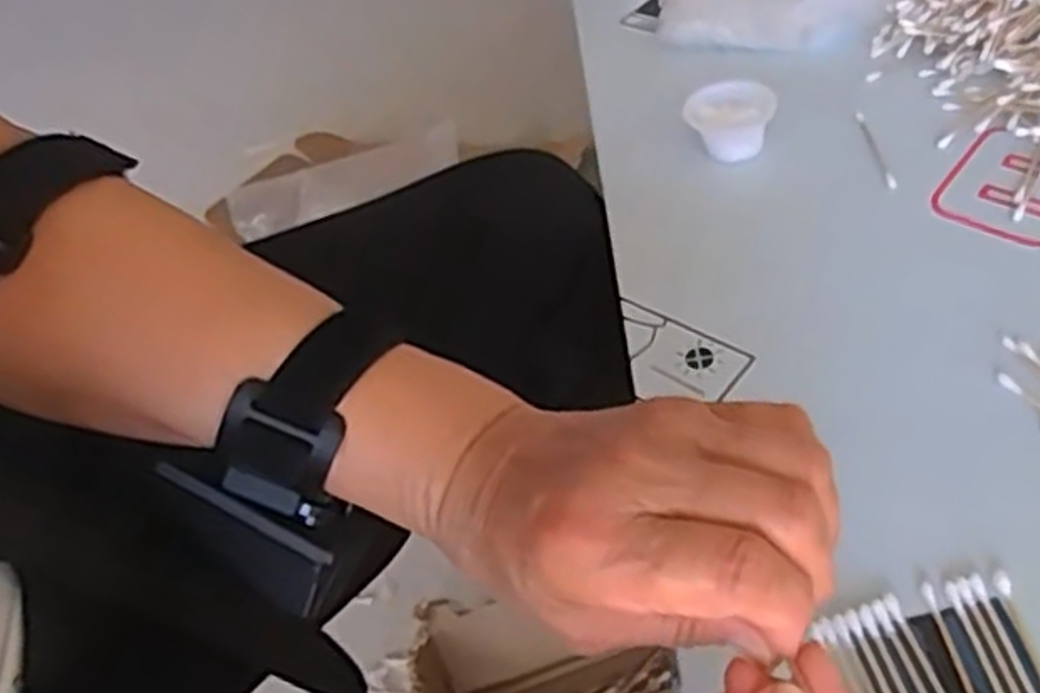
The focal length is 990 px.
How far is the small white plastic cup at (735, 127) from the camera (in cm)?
59.5
